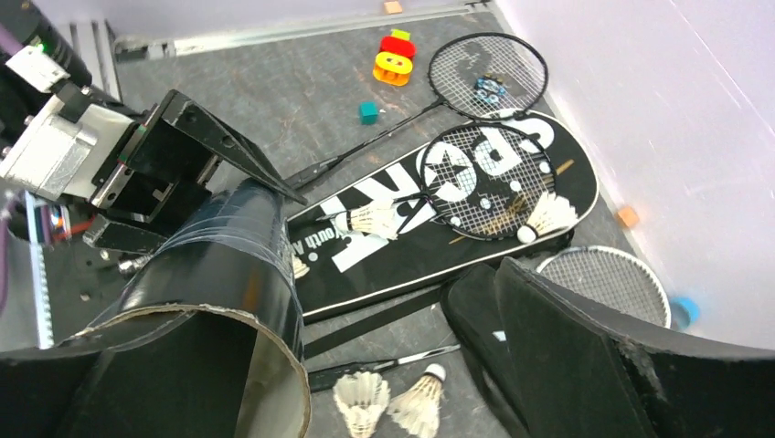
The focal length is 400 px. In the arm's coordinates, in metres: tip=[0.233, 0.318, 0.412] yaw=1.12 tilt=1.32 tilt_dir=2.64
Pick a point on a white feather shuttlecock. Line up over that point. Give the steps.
White feather shuttlecock: pixel (362, 390)
Spot straight below the gripper: (323, 358)
Offset right in the image ≈ 0.047 m
Offset up in the image ≈ -0.037 m
Image right, in the arm's axes = (cos(yaw), sin(yaw)) = (cos(1.12), sin(1.12)) = (0.436, 0.900)
Image up, in the arm's axes = (-sin(yaw), cos(yaw)) = (-0.900, 0.436)
Move = offset right × image right + offset up × image up = 0.047 × (0.436, 0.900) + (-0.037) × (-0.900, 0.436) = (0.054, 0.026) m
Goal = tip + move = (0.233, 0.318) + (0.054, 0.026) = (0.287, 0.344) m
Distance to move = √(0.054² + 0.026²) = 0.060 m
Lined up before moving (within 0.02 m)? 0.060 ≥ 0.02, so no
